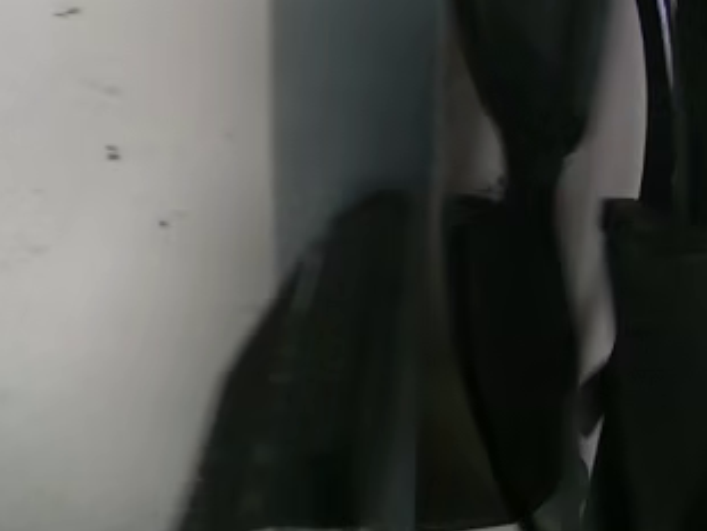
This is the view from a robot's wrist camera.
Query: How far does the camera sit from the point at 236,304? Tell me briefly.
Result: Approximately 15.9 centimeters.
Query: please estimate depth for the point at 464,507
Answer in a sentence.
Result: That's 15.3 centimeters.
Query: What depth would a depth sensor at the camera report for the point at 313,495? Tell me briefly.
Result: Roughly 7.8 centimeters from the viewpoint.
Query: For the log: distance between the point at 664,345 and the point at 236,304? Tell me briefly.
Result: Looks like 8.5 centimeters.
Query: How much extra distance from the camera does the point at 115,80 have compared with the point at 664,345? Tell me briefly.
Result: Close to 4.5 centimeters.
